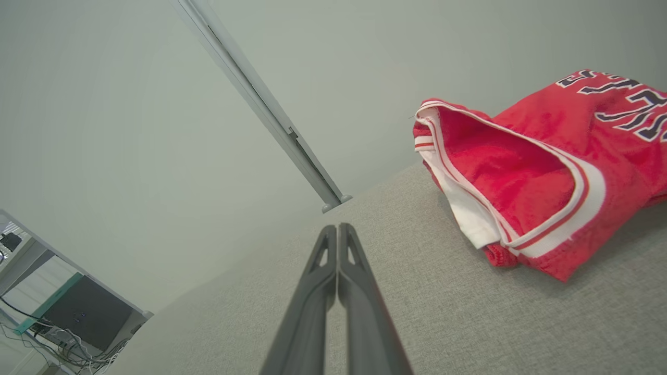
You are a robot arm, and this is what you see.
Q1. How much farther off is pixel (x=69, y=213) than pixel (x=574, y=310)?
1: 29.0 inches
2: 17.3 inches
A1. 1

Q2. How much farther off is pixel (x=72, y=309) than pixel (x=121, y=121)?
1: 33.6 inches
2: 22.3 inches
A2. 1

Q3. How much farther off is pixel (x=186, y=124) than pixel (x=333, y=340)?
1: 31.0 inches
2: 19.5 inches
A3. 2

